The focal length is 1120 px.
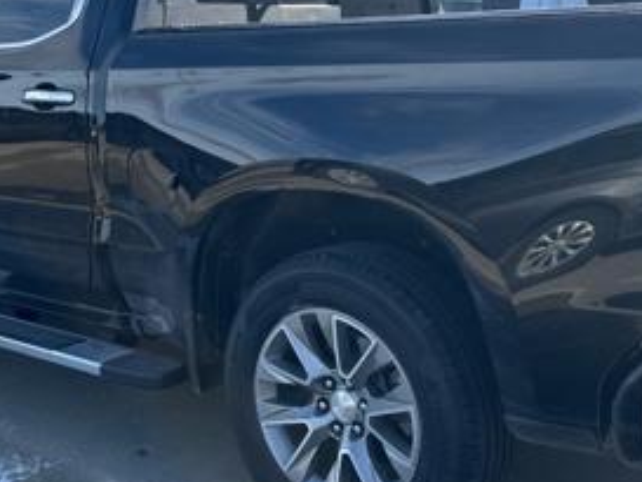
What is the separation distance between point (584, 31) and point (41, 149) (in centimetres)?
206

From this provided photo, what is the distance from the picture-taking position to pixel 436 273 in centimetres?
322

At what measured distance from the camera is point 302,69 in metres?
3.24

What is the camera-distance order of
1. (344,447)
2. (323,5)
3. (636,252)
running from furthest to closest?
1. (323,5)
2. (344,447)
3. (636,252)

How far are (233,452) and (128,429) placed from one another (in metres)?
0.48

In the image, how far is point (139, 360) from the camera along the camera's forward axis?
12.5 feet

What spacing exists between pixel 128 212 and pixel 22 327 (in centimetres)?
75

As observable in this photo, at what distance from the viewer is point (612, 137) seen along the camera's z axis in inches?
105

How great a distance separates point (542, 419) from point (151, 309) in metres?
1.45

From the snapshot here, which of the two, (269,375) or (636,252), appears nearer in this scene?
(636,252)

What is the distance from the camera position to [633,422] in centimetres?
278

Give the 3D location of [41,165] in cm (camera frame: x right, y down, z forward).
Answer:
(-101, -27, 398)

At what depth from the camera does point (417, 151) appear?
301 cm

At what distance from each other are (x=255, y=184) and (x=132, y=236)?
63cm

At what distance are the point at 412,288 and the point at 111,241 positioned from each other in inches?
47.6

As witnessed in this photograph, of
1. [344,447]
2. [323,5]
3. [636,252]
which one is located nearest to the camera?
[636,252]

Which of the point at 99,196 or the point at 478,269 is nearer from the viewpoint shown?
the point at 478,269

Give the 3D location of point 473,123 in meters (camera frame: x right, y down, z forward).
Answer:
(0.39, -0.30, 2.91)

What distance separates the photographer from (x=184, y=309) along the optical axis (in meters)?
3.67

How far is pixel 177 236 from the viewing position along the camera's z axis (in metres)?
3.63

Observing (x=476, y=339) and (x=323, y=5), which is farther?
(x=323, y=5)

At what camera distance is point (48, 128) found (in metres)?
3.92

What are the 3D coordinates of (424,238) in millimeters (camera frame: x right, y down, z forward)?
(294, -9, 3236)
